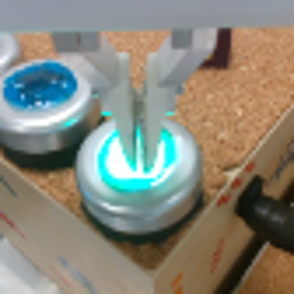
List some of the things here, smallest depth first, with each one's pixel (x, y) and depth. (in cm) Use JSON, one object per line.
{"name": "silver button light", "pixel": [120, 197], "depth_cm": 17.5}
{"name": "silver button light", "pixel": [43, 106], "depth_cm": 21.2}
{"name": "black handle", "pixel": [271, 218], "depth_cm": 26.2}
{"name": "dark maroon object", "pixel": [222, 54], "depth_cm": 27.3}

